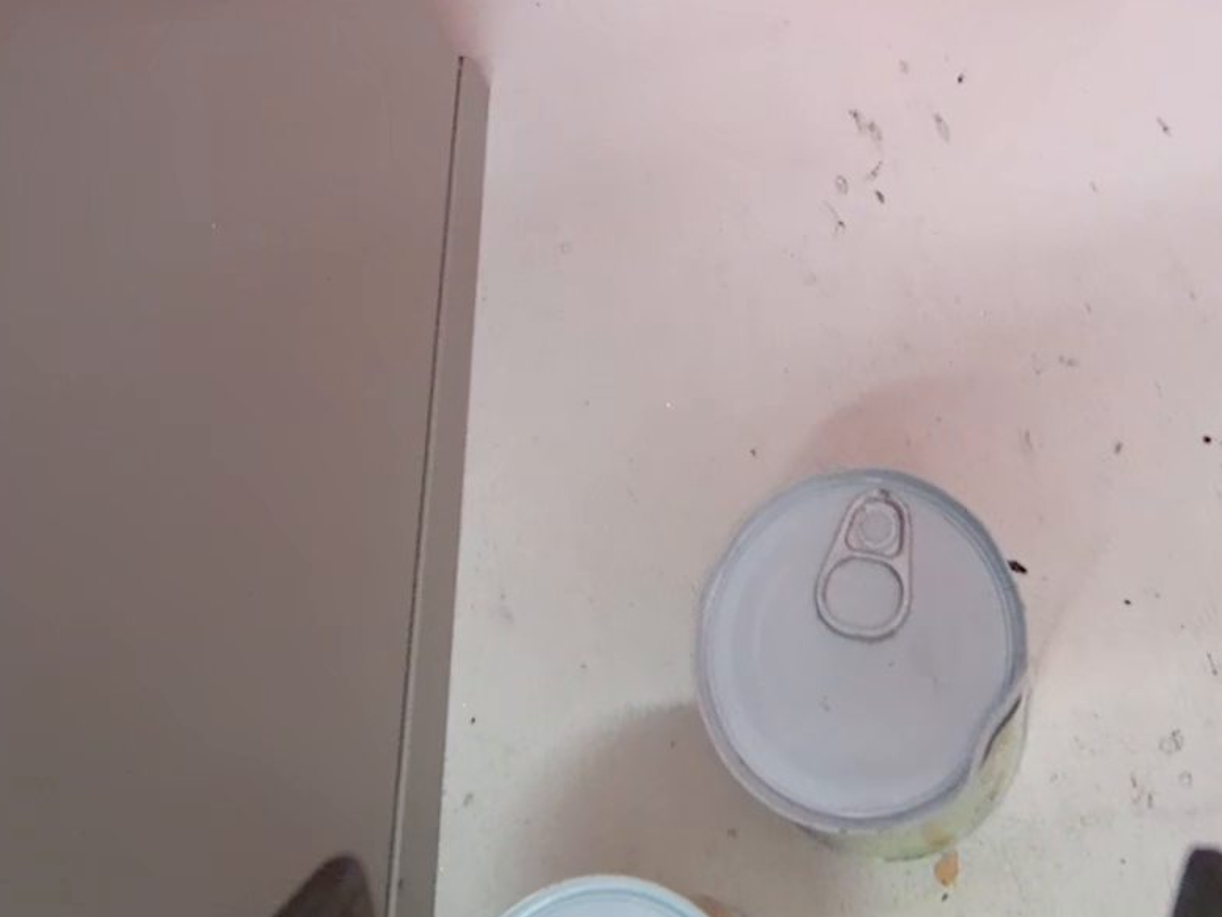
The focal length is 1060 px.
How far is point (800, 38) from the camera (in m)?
0.413
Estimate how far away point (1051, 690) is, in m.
0.279
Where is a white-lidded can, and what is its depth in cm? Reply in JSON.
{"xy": [863, 608], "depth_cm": 24.0}
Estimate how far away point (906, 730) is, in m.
0.225
